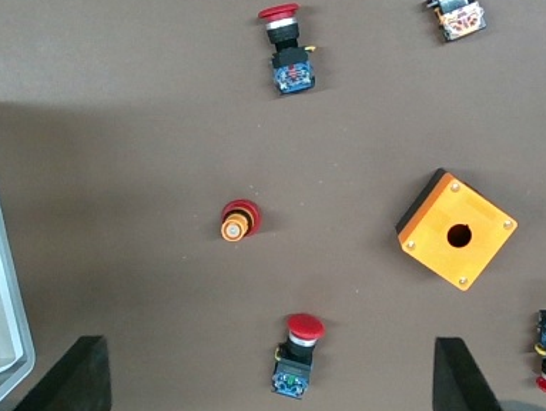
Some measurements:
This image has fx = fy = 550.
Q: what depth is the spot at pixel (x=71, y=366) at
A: 0.137m
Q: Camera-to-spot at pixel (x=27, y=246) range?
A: 0.587m
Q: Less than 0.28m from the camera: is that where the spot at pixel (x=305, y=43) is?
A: no
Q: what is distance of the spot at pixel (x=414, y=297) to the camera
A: 0.554m
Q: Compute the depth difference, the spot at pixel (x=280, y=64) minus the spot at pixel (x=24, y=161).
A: -0.079m
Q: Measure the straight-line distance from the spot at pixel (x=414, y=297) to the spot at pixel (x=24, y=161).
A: 0.411m
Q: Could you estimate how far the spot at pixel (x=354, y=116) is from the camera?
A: 0.518m
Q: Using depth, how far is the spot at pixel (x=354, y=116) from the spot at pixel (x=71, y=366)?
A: 0.419m
